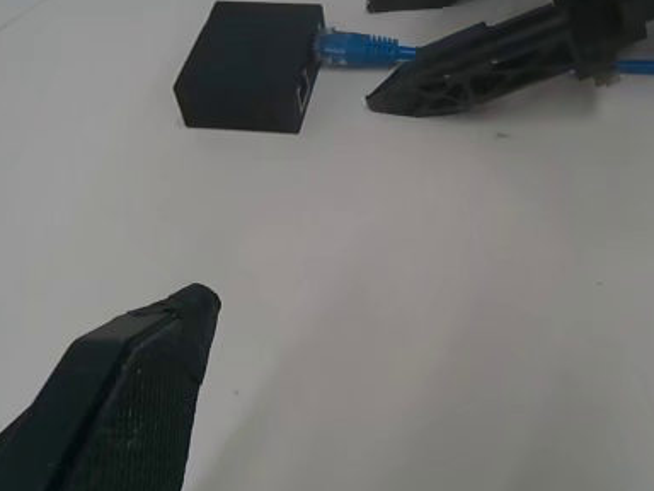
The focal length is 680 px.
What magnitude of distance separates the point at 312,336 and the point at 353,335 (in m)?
0.012

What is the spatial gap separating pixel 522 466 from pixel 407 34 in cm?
18.2

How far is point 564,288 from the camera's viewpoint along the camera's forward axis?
0.189 metres

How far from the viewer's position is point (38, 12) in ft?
1.058

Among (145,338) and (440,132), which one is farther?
(440,132)

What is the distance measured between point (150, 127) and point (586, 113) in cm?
15.9

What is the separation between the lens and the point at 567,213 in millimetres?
206

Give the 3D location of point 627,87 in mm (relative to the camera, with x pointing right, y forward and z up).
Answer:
(109, 234, 57)

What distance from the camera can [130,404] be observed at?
0.074m

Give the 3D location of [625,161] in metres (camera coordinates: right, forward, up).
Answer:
(0.099, 0.215, 0.028)

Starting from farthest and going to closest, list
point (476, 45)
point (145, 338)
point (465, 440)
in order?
point (476, 45)
point (465, 440)
point (145, 338)

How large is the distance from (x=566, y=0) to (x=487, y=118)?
0.165 ft

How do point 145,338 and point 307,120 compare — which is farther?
point 307,120

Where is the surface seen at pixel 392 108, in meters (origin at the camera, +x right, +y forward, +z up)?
(0.024, 0.240, 0.049)

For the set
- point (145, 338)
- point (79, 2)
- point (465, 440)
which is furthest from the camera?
point (79, 2)

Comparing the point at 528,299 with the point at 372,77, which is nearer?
the point at 528,299

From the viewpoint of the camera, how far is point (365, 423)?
0.562 feet

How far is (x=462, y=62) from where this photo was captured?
216mm

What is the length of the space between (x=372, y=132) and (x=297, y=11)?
59mm

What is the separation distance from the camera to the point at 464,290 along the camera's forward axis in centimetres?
19.4

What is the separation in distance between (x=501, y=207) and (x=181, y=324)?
14.4 centimetres

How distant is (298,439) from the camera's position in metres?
0.170

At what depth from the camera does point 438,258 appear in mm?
203
